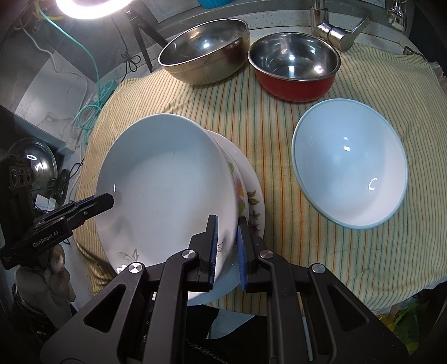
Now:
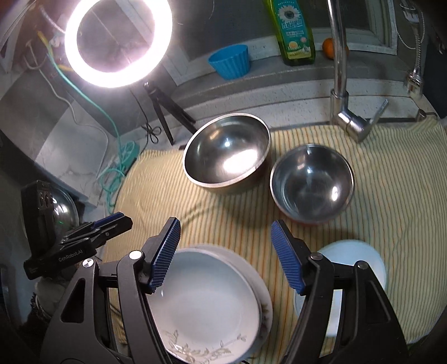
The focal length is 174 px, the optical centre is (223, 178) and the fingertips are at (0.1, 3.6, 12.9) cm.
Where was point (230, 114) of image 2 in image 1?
[209, 22]
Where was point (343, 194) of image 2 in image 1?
[328, 69]
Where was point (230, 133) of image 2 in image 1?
[209, 35]
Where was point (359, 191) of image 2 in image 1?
[348, 85]
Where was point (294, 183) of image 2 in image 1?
[277, 63]
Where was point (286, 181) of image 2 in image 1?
[269, 60]
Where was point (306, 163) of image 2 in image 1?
[288, 48]
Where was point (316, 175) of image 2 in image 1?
[300, 60]
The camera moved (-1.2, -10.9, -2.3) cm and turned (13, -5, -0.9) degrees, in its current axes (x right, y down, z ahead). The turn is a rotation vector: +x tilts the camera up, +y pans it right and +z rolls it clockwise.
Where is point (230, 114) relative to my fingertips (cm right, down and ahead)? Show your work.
Same point in image 1: (209, 22)
Lens distortion: too large to triangulate
Depth by eye ≈ 29.0 cm
Right of the camera ≈ 1.1 cm
Down from the camera ≈ -11.1 cm
From the fingertips = (right, down, depth) - fingertips = (1.1, -11.1, 29.0) - (0.1, 3.6, 12.9) = (1.0, -14.7, 16.1) cm
Between the fingers? no
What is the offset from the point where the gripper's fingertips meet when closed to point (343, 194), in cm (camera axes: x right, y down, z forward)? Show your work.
Same point in image 1: (328, 69)
Lens distortion: too large to triangulate
Depth by eye ≈ 18.2 cm
Right of the camera ≈ 15.2 cm
Down from the camera ≈ 2.1 cm
From the fingertips = (right, down, depth) - fingertips = (15.2, 2.1, 18.2) - (0.1, 3.6, 12.9) = (15.1, -1.5, 5.3) cm
Between the fingers? no
